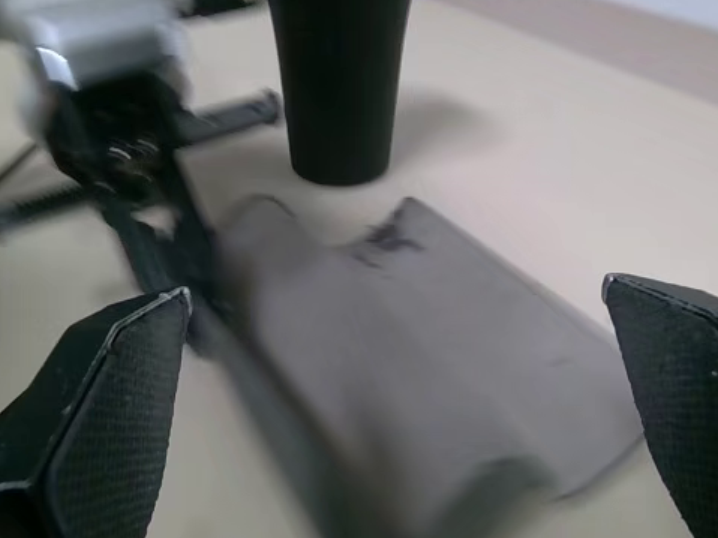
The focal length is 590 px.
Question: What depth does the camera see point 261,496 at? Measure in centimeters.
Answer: I'd estimate 18.3 cm.

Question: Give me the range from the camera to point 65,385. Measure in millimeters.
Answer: I'd say 64 mm.

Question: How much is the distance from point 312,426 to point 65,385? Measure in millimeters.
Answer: Close to 145 mm.

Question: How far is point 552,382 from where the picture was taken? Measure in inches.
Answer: Its depth is about 8.6 in.

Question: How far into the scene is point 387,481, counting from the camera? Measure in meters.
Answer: Depth: 0.185 m.

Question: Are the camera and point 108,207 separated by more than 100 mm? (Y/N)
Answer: Y

